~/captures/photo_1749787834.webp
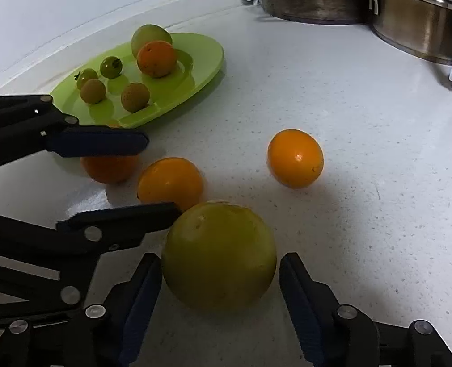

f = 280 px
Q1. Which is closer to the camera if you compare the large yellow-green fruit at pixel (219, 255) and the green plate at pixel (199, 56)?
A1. the large yellow-green fruit

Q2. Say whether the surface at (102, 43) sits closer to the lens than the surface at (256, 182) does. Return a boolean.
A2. false

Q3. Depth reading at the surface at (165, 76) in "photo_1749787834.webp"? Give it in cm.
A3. 27.1 centimeters

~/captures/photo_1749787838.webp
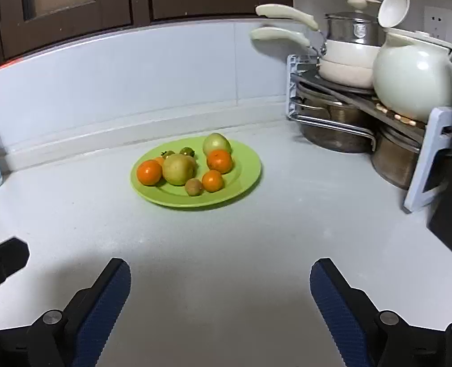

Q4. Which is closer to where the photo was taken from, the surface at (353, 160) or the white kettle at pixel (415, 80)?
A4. the white kettle at pixel (415, 80)

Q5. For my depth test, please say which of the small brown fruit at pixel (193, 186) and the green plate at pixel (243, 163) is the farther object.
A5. the green plate

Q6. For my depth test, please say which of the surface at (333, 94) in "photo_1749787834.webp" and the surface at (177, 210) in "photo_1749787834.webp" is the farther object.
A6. the surface at (333, 94) in "photo_1749787834.webp"

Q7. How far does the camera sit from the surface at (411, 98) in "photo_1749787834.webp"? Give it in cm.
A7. 20.5 centimeters

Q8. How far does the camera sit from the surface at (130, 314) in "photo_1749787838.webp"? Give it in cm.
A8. 25.2 centimeters

